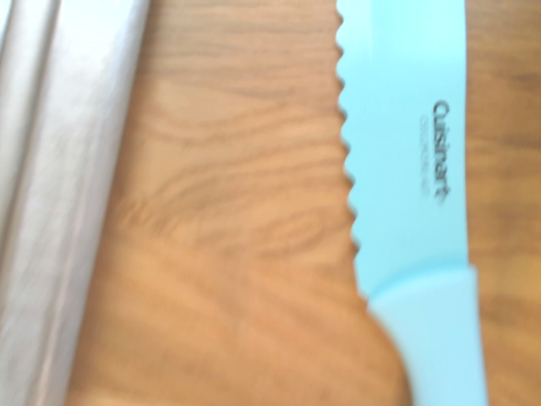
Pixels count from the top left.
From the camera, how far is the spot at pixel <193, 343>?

Its depth is about 164 millimeters.

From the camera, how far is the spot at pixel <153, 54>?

Its depth is about 165 millimeters.

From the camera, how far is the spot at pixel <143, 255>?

Its depth is about 164 millimeters.

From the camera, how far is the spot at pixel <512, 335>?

Its depth is about 165 millimeters.

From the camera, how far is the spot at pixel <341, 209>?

Its depth is about 165 millimeters.

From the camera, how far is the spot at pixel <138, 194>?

Its depth is about 165 millimeters.

